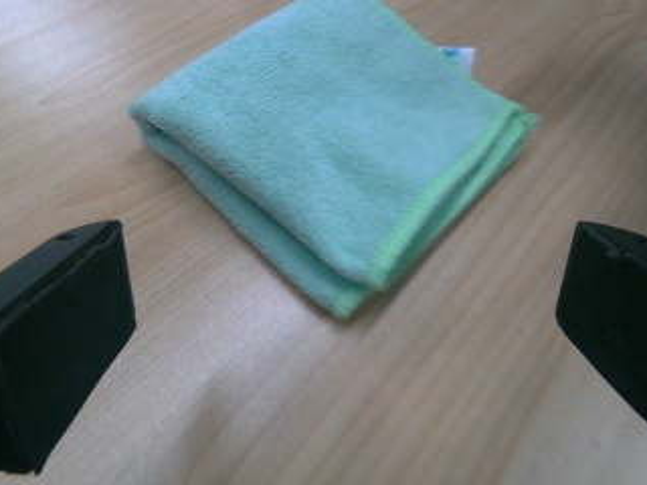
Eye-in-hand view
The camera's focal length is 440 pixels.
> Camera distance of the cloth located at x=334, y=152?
166 mm
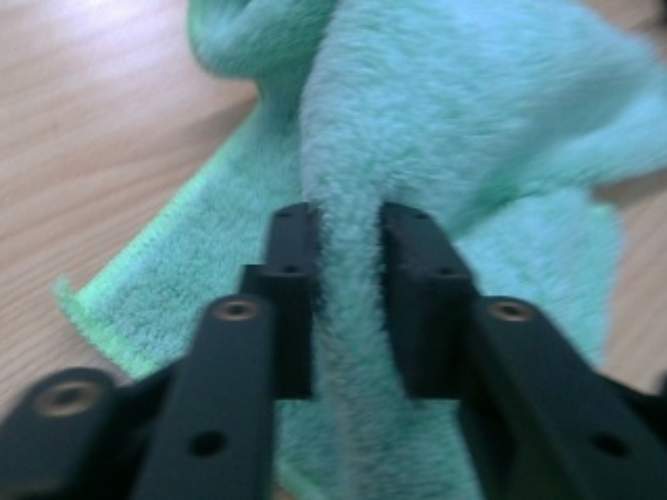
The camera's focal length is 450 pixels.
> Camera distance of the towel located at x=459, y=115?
127 mm
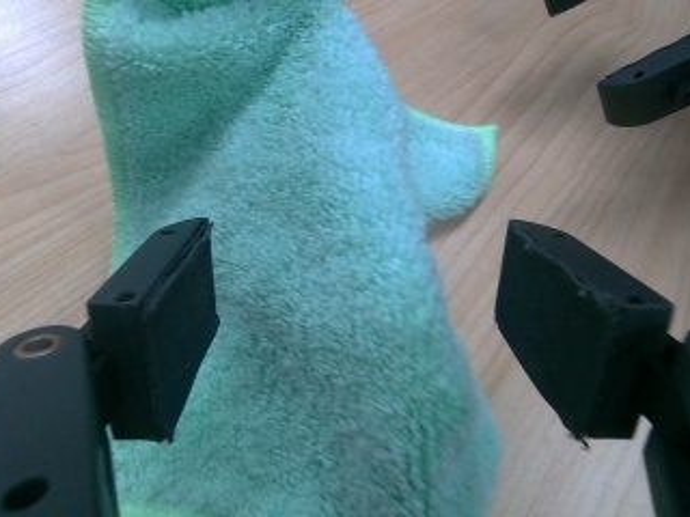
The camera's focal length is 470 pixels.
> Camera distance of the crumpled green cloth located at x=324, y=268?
119 mm
